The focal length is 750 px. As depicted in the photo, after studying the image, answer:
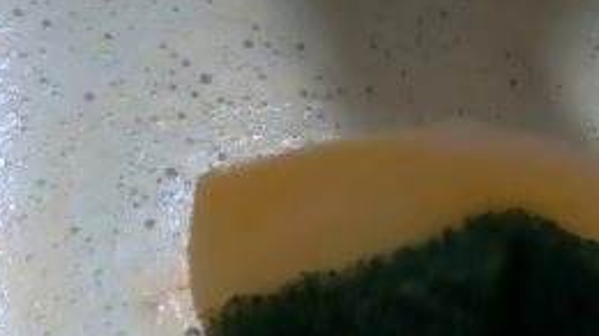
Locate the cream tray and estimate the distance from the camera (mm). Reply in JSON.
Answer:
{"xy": [63, 192], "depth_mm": 143}

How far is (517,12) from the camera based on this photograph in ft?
0.38

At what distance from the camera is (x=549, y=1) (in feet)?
0.38

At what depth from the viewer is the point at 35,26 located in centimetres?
13.3

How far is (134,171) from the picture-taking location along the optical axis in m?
0.14

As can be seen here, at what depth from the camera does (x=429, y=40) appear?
121mm

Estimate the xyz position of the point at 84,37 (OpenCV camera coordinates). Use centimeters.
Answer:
(-3.3, -2.0, 13.2)

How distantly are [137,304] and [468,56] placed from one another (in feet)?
0.26

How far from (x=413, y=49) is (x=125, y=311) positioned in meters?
0.07

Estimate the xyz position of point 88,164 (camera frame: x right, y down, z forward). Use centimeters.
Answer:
(-3.5, 0.0, 14.0)

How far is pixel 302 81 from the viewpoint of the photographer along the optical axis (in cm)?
12.7

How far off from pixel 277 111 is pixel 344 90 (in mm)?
12

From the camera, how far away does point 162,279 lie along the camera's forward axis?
0.479 feet

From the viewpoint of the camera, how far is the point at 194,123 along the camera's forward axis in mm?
133

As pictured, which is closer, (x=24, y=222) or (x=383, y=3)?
(x=383, y=3)

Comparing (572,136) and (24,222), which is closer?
(572,136)
